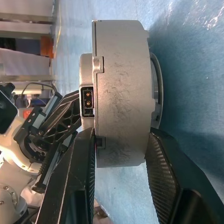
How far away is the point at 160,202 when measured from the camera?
7.3cm

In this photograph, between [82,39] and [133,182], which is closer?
[133,182]

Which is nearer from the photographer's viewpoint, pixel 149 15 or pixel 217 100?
pixel 217 100

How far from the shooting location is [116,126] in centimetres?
8.5

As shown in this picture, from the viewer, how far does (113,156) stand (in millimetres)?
92

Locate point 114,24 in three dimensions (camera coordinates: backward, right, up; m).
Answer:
(-0.095, 0.001, 0.045)

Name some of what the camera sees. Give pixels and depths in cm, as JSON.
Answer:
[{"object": "motor housing", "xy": [121, 89], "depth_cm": 8.3}]

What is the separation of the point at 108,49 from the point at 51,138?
105 millimetres

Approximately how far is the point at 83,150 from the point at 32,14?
940 millimetres

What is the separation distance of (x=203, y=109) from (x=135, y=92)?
36 mm

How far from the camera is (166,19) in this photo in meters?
0.12

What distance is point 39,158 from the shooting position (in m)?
0.18

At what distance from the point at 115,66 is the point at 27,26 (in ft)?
3.22

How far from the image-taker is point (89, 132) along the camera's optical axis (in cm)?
8.5

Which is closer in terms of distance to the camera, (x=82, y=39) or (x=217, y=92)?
(x=217, y=92)

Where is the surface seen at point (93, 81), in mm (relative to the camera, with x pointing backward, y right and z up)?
(-84, -9, 14)

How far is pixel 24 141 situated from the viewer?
17.3 centimetres

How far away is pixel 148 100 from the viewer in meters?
0.08
